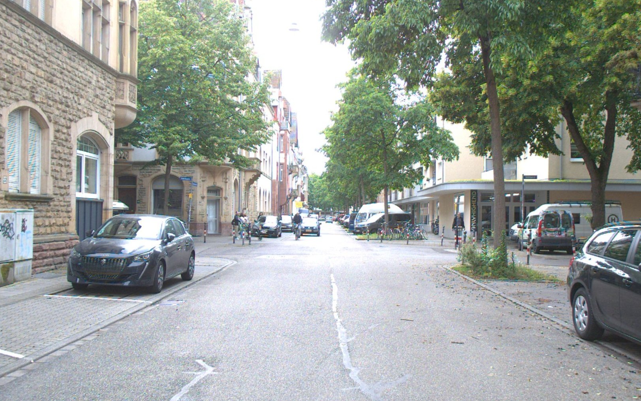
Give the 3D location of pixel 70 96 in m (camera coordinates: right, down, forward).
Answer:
(-6.26, -2.46, 15.97)

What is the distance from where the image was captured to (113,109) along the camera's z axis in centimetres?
1912

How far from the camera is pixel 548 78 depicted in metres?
23.9

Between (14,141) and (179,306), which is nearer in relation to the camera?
(179,306)

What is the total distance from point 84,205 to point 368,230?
23.4 meters

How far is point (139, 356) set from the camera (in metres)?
6.90

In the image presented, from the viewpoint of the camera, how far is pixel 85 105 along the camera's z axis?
17020 mm

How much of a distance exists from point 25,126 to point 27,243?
2.60 metres

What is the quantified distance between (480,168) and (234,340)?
158ft

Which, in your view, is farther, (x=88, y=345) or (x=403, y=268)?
(x=403, y=268)

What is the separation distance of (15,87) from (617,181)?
3230 centimetres

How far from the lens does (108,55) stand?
1876 centimetres

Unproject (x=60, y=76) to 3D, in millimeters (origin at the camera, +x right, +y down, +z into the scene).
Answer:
(-6283, -2845, 15443)

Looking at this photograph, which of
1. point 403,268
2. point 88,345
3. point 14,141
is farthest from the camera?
point 403,268

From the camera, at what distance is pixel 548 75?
2402cm

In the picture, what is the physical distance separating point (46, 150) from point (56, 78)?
1691 mm

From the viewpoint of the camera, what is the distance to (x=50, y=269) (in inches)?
578

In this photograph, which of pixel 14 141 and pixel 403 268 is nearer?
pixel 14 141

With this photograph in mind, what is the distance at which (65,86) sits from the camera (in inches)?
618

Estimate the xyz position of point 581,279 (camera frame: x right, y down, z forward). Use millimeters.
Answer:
(3394, 977, 8345)

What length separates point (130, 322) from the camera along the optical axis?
9.28m

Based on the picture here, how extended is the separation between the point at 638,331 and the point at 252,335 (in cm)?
447

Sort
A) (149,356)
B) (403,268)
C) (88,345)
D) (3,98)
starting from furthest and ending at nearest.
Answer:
(403,268) > (3,98) > (88,345) > (149,356)
